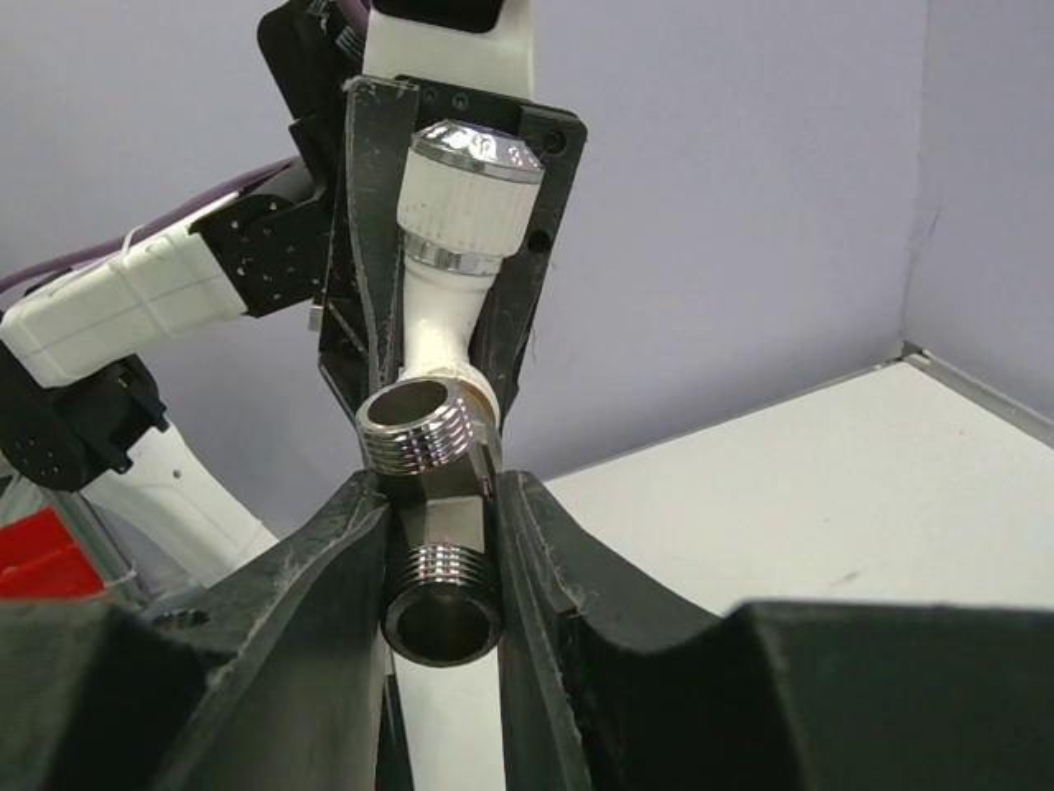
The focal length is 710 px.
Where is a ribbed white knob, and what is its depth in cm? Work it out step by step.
Pixel: (473, 177)
Opposite edges: (447, 268), (485, 128)
Size in the image = √((485 - 447)² + (268 - 128)²) = 145 px
Actual size ≈ 3.8 cm
Distance from the camera = focal length · actual size / size in the image = 710 · 3.8 / 145 = 18.6 cm
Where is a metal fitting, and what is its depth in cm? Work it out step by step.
Pixel: (429, 437)
Opposite edges: (420, 377), (457, 665)
Size in the image = √((457 - 420)² + (665 - 377)²) = 290 px
Actual size ≈ 5.2 cm
Distance from the camera = focal length · actual size / size in the image = 710 · 5.2 / 290 = 12.7 cm
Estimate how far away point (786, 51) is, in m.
0.714
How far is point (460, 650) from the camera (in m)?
0.118
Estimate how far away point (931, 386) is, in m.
0.837
